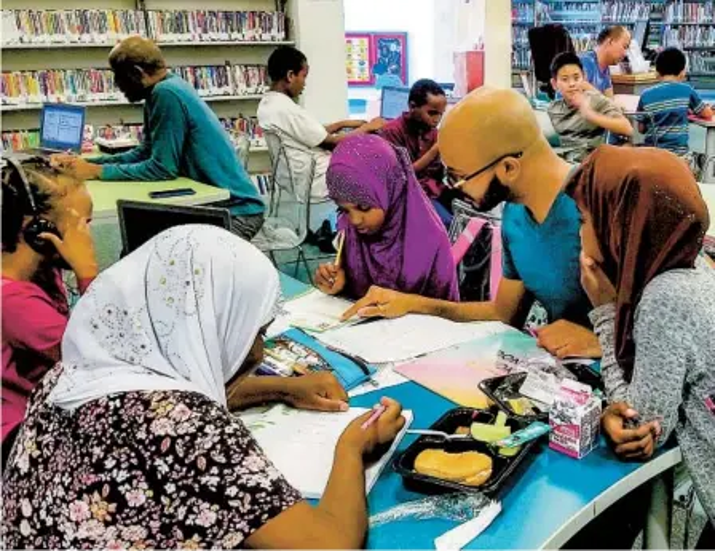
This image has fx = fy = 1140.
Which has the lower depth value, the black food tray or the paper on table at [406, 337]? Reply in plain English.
It's the black food tray.
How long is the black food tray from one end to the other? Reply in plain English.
I'd guess 0.23 meters.
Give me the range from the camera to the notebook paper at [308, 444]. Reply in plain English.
1.95 meters or so.
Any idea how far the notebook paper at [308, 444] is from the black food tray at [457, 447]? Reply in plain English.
Somewhere around 0.26 meters.
